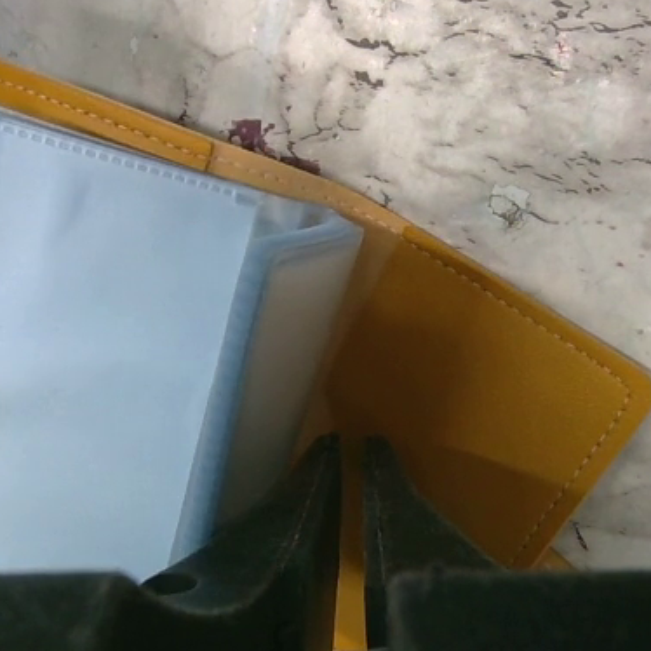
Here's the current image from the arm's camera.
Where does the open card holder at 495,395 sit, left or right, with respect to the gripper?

right

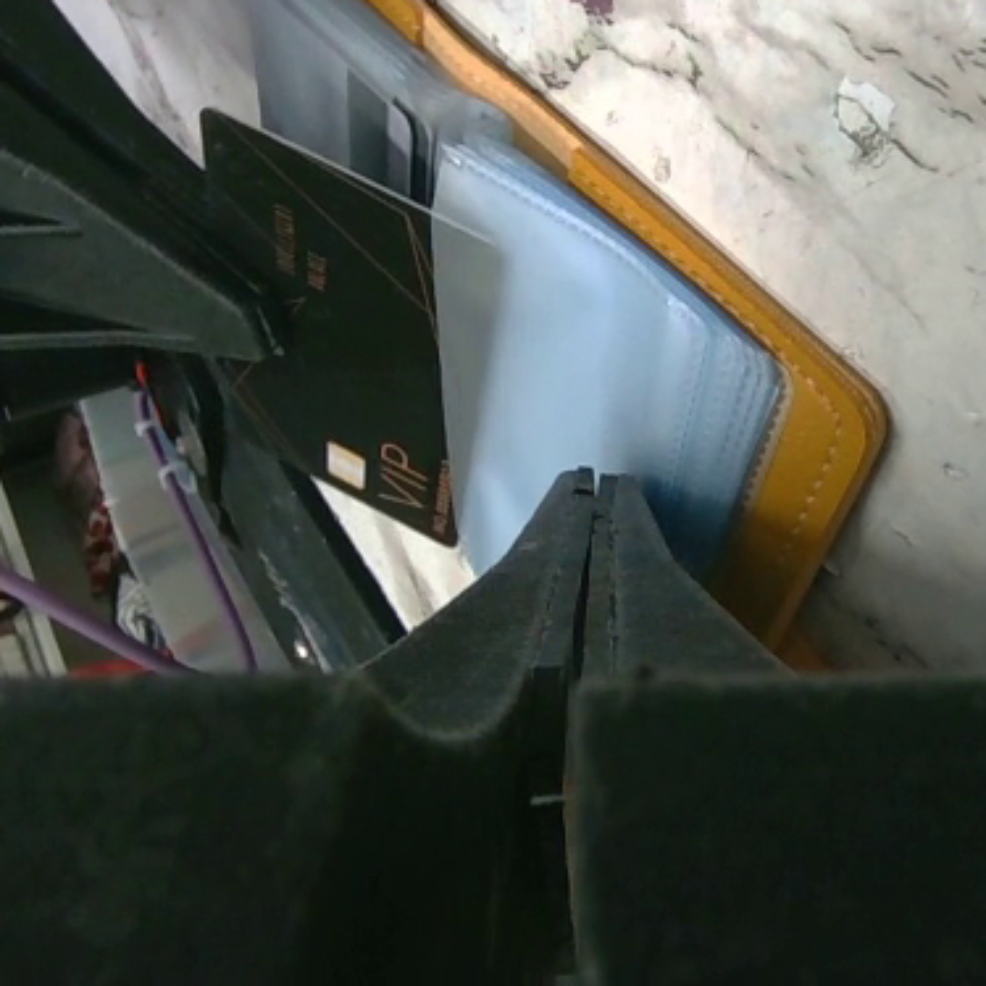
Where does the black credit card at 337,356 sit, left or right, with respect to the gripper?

left

